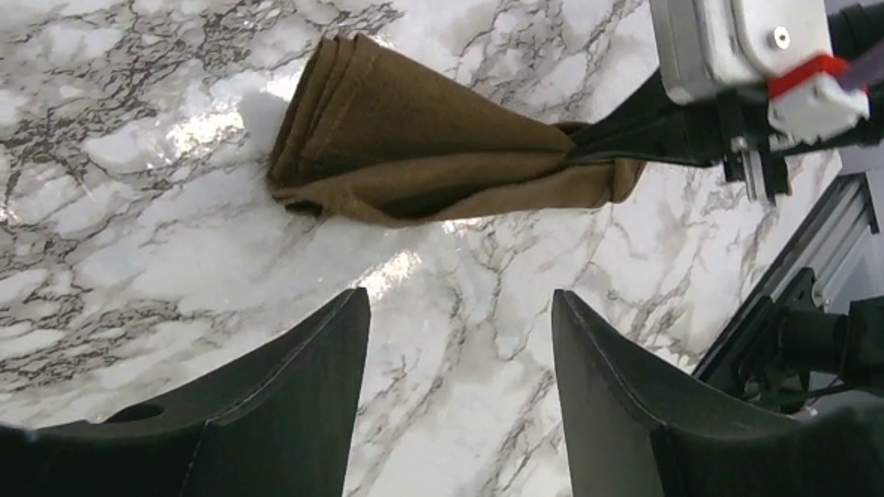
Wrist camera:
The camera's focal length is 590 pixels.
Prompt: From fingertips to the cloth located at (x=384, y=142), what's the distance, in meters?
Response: 0.167

